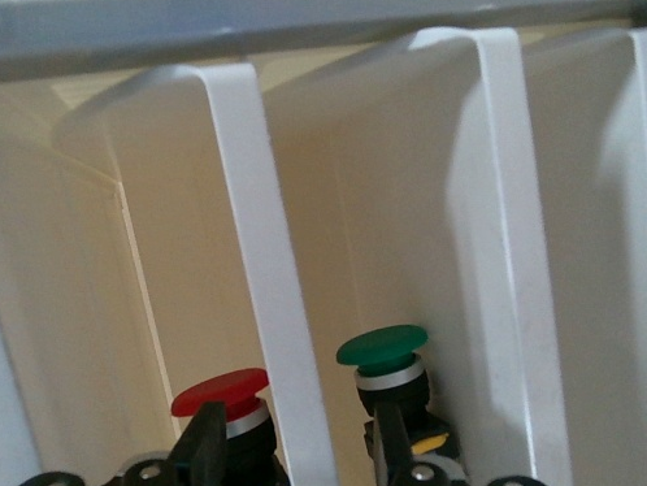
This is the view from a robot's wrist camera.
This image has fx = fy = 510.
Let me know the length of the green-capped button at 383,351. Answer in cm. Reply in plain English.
Along its longest axis, the green-capped button at 383,351 measures 3.6 centimeters.
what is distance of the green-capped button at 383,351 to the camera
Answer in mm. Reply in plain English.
From the viewpoint of this photo, the green-capped button at 383,351 is 202 millimeters away.
